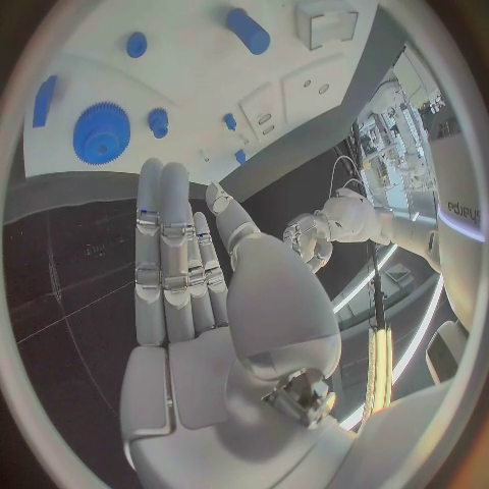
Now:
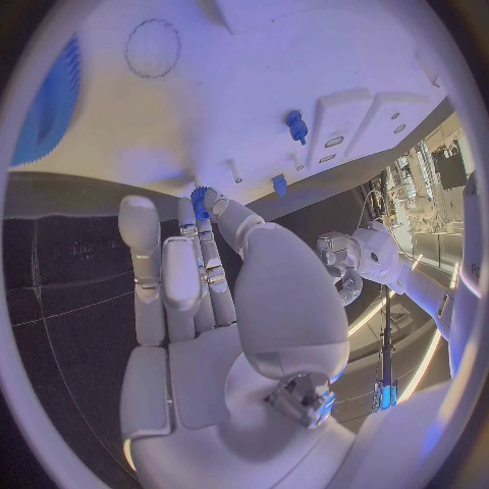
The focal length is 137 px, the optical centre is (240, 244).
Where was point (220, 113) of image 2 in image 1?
[187, 129]
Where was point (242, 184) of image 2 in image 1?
[211, 162]
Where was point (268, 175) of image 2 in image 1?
[230, 153]
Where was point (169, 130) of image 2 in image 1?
[165, 142]
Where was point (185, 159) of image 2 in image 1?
[174, 154]
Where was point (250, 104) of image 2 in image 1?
[200, 120]
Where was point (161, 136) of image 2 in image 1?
[161, 145]
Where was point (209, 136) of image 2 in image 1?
[184, 140]
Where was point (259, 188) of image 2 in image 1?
[227, 164]
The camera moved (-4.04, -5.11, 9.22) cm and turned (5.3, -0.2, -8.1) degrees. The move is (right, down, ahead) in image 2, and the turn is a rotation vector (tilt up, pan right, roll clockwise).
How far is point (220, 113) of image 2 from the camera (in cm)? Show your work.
Same point in image 1: (187, 129)
Lens distortion: too large to triangulate
Depth ≈ 7.3 cm
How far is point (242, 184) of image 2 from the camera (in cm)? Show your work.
Same point in image 1: (211, 162)
Lens distortion: too large to triangulate
Depth ≈ 18.9 cm
